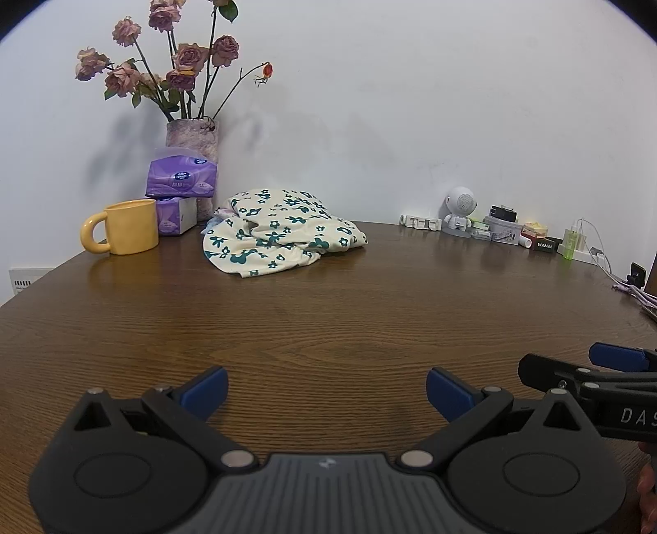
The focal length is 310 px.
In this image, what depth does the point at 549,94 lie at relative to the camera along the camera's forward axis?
0.63m

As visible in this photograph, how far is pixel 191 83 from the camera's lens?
17.79 inches

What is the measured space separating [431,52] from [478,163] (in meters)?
0.35

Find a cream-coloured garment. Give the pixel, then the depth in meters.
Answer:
(279,234), 0.442 meters

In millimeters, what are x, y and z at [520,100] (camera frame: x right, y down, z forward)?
(591, -610, 651)

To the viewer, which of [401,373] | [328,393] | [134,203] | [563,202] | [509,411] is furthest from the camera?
[563,202]

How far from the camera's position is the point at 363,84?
2.078 feet

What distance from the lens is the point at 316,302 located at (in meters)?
0.32

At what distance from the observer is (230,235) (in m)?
0.45

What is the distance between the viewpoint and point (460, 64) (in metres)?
0.61

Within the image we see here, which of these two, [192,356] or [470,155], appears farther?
[470,155]

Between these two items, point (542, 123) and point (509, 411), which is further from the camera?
point (542, 123)

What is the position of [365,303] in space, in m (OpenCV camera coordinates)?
(0.040, 0.006, 0.319)

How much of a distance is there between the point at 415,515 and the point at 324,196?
2.521 ft

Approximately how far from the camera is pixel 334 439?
6.13 inches

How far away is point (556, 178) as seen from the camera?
761 millimetres

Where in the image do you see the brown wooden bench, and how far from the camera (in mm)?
(329, 312), 293 mm

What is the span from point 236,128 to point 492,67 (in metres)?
0.76

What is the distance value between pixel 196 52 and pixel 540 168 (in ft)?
3.29
